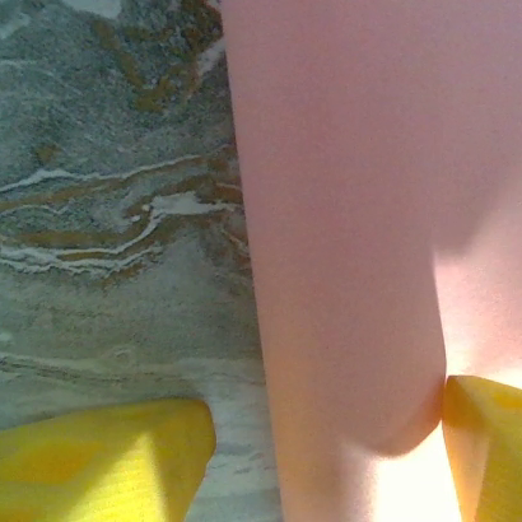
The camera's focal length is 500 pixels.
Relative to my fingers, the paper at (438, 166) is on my right.
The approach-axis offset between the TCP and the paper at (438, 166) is 0.2 in.
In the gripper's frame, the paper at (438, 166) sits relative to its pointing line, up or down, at 1.8 in up.
